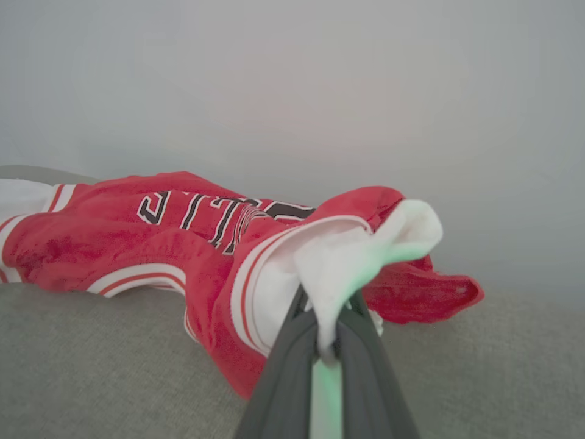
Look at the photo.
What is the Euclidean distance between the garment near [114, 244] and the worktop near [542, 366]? 33.5 centimeters
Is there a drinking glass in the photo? No, there is no drinking glass in view.
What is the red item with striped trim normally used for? It is normally worn as clothing.
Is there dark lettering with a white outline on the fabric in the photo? Yes
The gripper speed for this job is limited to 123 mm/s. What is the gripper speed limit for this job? 123 mm/s
